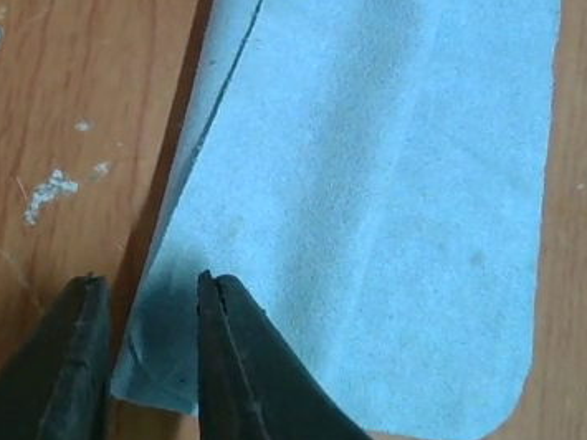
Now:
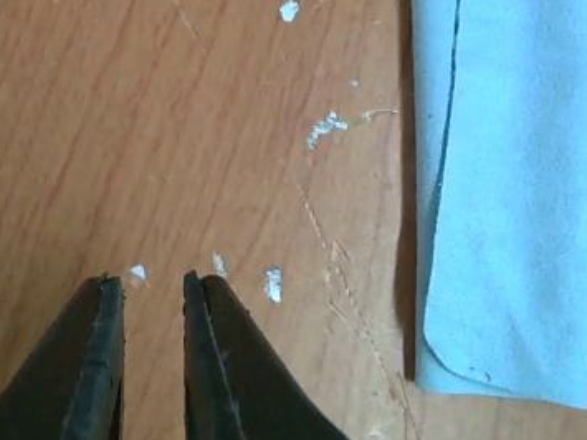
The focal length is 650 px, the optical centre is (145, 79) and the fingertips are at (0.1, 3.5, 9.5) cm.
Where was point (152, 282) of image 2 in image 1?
out of view
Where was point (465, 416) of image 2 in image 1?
out of view
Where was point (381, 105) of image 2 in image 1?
[120, 150]
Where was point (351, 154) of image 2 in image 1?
[85, 222]
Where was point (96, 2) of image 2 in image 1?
out of view
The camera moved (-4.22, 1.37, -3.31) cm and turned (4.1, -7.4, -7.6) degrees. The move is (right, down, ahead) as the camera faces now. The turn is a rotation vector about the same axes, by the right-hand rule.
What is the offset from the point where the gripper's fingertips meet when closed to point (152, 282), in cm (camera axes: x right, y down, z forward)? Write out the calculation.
Match in image 1: out of view, so can't triangulate
Depth by eye ≈ 12.7 cm
Right of the camera = (x - centre x) · depth / focal length = (152 - 145) · 12.7 / 650 = 0.1 cm
Down from the camera = (y - centre y) · depth / focal length = (282 - 79) · 12.7 / 650 = 4.0 cm
From the fingertips = (right, down, depth) - fingertips = (0.1, 4.0, 12.7) - (0.1, 3.5, 9.5) = (0.0, 0.5, 3.2) cm
Would closing now pinch that exact spot? no
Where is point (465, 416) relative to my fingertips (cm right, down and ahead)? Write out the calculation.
Match in image 1: out of view, so can't triangulate
Depth by eye ≈ 12.5 cm
Right of the camera ≈ 6.3 cm
Down from the camera ≈ 6.6 cm
From the fingertips = (right, down, depth) - fingertips = (6.3, 6.6, 12.5) - (0.1, 3.5, 9.5) = (6.2, 3.1, 3.0) cm
Would closing now pinch that exact spot? no
